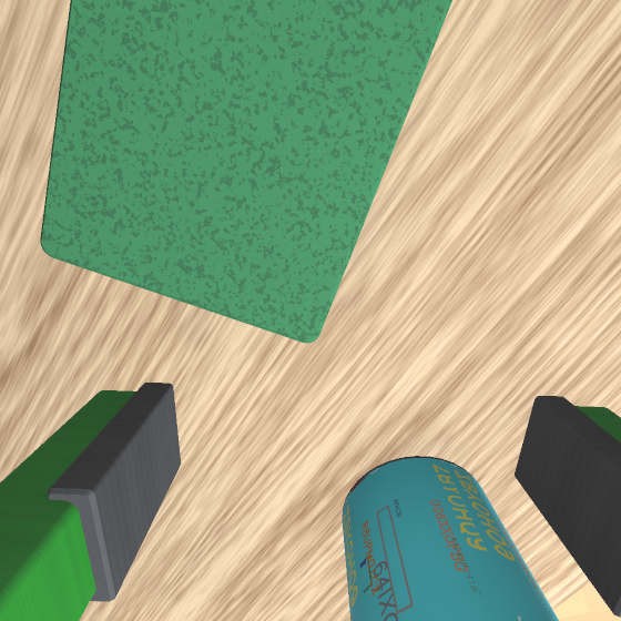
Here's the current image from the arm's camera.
The depth of the sponge @ (230,145) is 0.070 m.
The distance of the spot at (366,526) from the sponge @ (230,145) is about 0.111 m.
As far as I can tell, the spot at (443,329) is 0.112 m from the camera.
A string stretched from the spot at (91,367) to the spot at (443,329) would measure 0.117 m.
